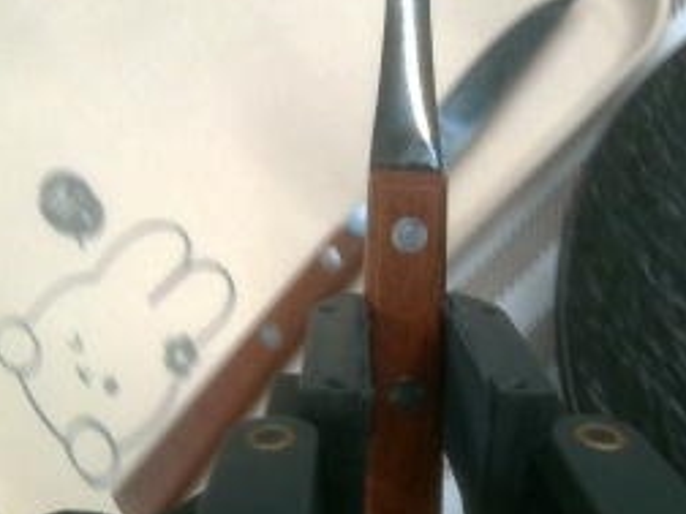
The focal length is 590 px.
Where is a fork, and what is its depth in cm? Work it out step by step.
Pixel: (401, 286)
Opposite edges: (367, 301), (443, 303)
Size in pixels = √((443 - 367)² + (303 - 301)²) = 76 px
Physical size ≈ 1.2 cm
Depth = focal length × physical size / size in pixels = 590 × 1.2 / 76 = 9.3 cm
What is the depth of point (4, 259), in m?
0.202
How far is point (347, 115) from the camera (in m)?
0.193
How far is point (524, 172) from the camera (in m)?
0.173
